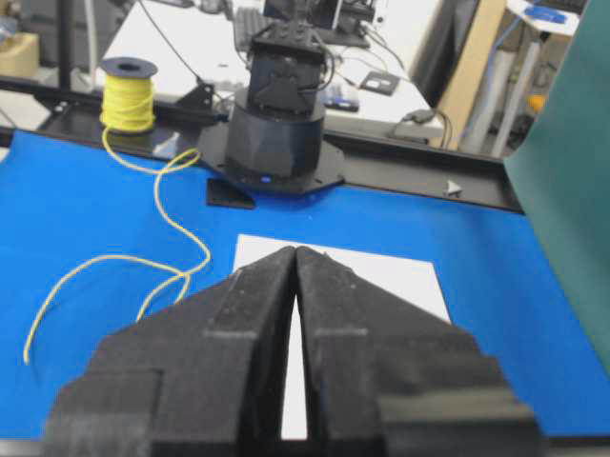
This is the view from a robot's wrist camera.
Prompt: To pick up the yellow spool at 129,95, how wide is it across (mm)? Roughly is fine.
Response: Looks like 65 millimetres.

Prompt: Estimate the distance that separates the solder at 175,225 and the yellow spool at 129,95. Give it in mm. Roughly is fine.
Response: Around 253 millimetres, point to point.

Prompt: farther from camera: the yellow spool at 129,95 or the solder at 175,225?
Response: The farther one is the yellow spool.

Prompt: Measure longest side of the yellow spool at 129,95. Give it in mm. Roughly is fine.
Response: Roughly 103 millimetres at its longest.

